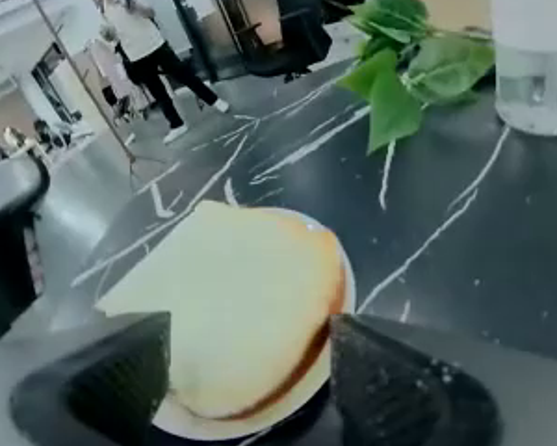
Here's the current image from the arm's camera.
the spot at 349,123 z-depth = 28.9 cm
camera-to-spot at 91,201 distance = 210.6 cm
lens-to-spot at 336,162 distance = 24.7 cm
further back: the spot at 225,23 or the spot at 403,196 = the spot at 225,23
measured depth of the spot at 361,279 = 16.1 cm
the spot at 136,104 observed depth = 340.0 cm
